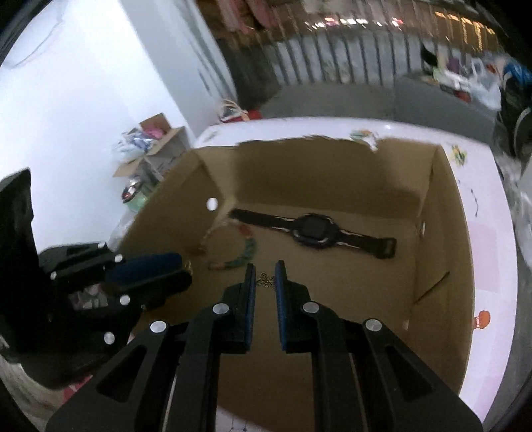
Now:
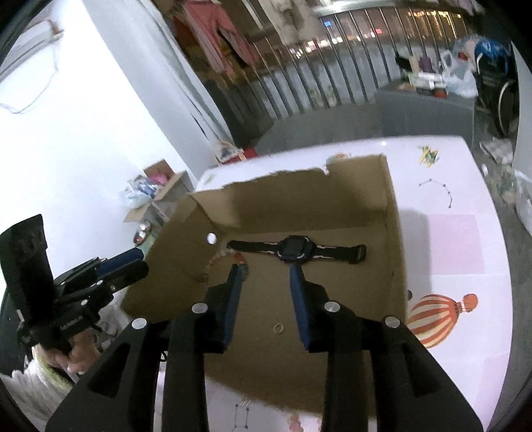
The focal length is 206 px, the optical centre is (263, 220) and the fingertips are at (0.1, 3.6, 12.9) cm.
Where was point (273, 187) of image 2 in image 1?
[303, 156]
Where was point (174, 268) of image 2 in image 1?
[166, 236]
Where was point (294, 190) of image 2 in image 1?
[326, 161]
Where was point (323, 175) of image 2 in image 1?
[368, 151]
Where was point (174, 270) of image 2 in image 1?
[165, 238]
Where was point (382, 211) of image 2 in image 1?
[419, 205]
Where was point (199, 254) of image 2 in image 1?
[196, 221]
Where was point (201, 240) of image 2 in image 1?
[200, 206]
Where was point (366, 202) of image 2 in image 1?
[405, 191]
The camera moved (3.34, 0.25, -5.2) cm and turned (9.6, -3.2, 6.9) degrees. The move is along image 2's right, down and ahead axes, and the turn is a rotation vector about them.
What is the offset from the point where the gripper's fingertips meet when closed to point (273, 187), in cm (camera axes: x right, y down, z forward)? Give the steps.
Match in image 1: (303, 156)
Lens distortion: small
Without the rotation = (303, 156) rotated by (-9.6, 3.2, -6.9) degrees = (308, 187)
Parallax in x = 308 - 273 = 35 px
Pixels from centre = 308 - 263 = 45 px
Depth = (focal length × move right - pixels from centre × move ahead) / parallax = (206 × 3.34 - 45 × (-5.2)) / 35 = (688.04 - (-234)) / 35 = 922.04 / 35 = 26.3 cm
Right of the camera = (x - centre x) × depth / focal length = (273 - 263) × 26.3 / 206 = 1.3 cm
Down from the camera = (y - centre y) × depth / focal length = (187 - 220) × 26.3 / 206 = -4.2 cm
Offset = (right, down, depth) - fingertips = (1.3, -4.2, 26.3) - (0.1, 3.6, 12.9) = (1.2, -7.8, 13.4) cm
Would the fingertips close on that exact spot? no
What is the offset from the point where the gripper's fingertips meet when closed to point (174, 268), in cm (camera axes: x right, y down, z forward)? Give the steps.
Match in image 1: (166, 236)
Lens distortion: too large to triangulate
Depth by eye ≈ 29.2 cm
Right of the camera ≈ -13.8 cm
Down from the camera ≈ 7.4 cm
Offset = (right, down, depth) - fingertips = (-13.8, 7.4, 29.2) - (0.1, 3.6, 12.9) = (-13.9, 3.8, 16.3) cm
Would the fingertips close on that exact spot? no
